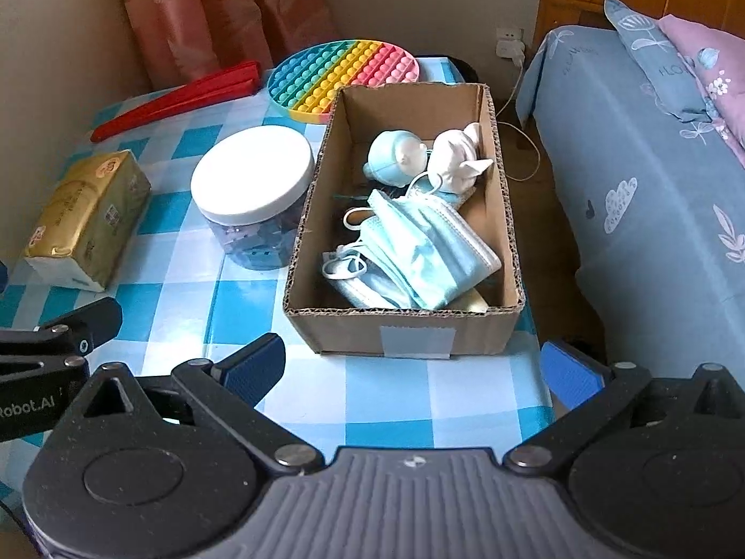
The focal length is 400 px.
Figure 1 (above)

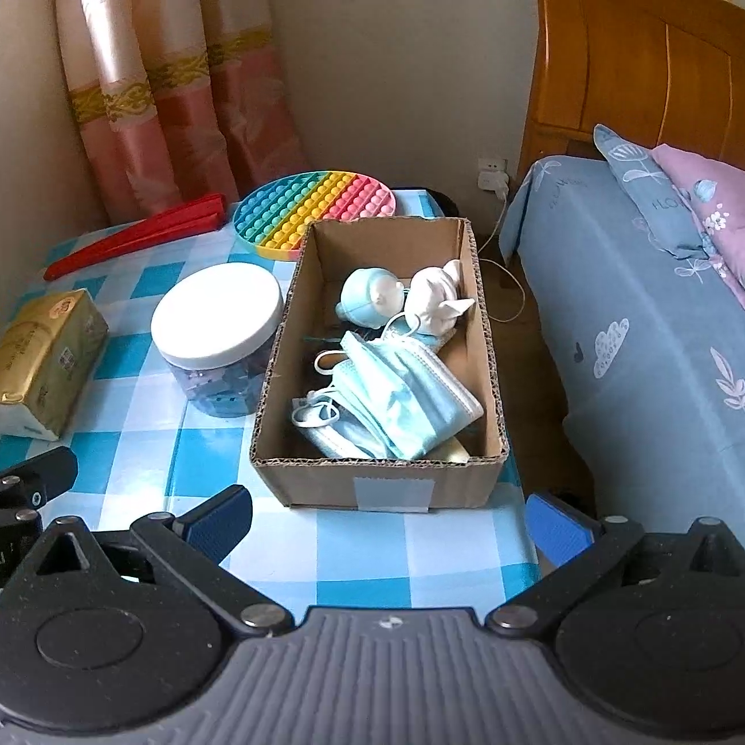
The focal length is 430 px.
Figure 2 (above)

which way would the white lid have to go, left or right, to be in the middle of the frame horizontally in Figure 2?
Right

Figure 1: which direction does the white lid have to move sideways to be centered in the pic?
Right

